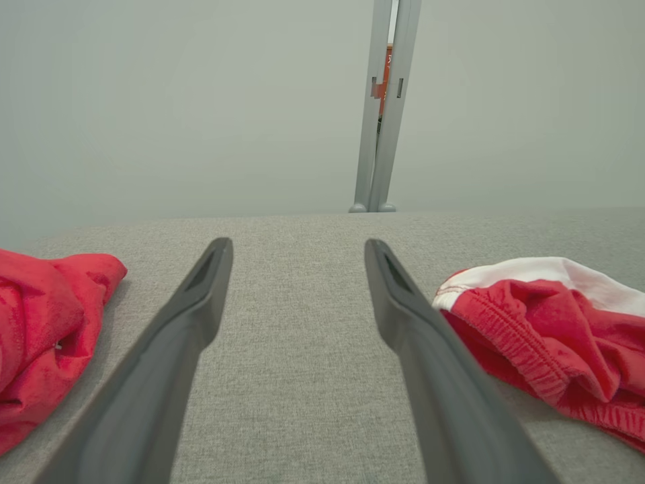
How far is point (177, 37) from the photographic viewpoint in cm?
52.6

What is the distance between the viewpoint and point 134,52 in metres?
0.525

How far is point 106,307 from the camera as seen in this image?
0.254m

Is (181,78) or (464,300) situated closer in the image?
(464,300)

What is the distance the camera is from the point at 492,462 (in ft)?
0.178

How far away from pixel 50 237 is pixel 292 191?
44.8 centimetres

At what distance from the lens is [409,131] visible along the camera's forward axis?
673 mm

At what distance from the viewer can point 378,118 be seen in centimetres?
65.4

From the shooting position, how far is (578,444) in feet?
0.638

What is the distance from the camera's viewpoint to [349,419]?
0.640 ft

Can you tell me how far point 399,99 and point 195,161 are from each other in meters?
0.421

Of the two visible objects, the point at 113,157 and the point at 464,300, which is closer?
the point at 464,300

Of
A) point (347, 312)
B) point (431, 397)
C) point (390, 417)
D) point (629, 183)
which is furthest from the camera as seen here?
point (629, 183)

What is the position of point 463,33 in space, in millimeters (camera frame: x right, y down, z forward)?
(252, -373, 591)

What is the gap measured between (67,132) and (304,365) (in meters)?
0.666

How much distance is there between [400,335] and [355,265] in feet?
0.775

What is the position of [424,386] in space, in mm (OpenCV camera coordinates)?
(20, 29, 69)
